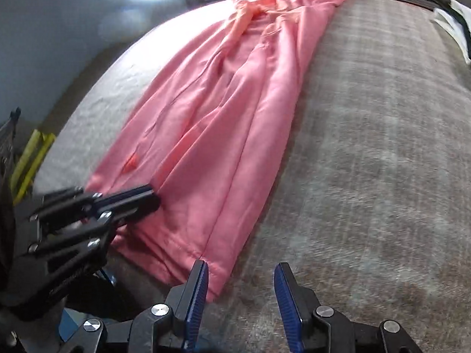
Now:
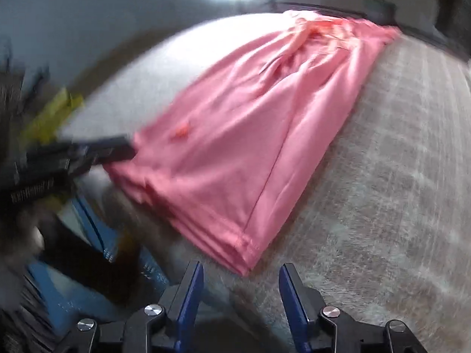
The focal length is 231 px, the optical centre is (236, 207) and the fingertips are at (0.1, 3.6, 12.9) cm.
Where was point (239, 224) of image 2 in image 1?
[199, 247]
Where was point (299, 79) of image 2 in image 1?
[240, 72]
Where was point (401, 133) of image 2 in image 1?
[363, 107]
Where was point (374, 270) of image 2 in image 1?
[342, 283]
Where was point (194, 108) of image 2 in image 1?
[141, 133]
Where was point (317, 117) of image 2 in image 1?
[260, 113]
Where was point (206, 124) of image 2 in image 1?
[153, 148]
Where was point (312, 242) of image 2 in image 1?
[269, 261]
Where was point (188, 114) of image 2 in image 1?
[136, 141]
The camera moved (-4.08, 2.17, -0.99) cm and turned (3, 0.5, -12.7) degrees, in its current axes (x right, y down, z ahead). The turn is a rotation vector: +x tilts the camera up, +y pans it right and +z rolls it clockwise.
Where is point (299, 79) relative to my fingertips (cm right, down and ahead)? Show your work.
Same point in image 1: (240, 72)
Lens distortion: too large to triangulate
Depth by eye ≈ 23.5 cm
Right of the camera ≈ 7.4 cm
Down from the camera ≈ -15.1 cm
Offset = (right, down, depth) - fingertips = (7.4, -15.1, 23.5) - (0.1, 3.6, 12.9) = (7.3, -18.7, 10.6) cm
Between the fingers? no
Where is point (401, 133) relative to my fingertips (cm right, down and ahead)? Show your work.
Same point in image 1: (363, 107)
Lens distortion: too large to triangulate
Depth by eye ≈ 17.5 cm
Right of the camera ≈ 16.2 cm
Down from the camera ≈ -7.2 cm
Offset = (right, down, depth) - fingertips = (16.2, -7.2, 17.5) - (0.1, 3.6, 12.9) = (16.1, -10.8, 4.6) cm
Between the fingers? no
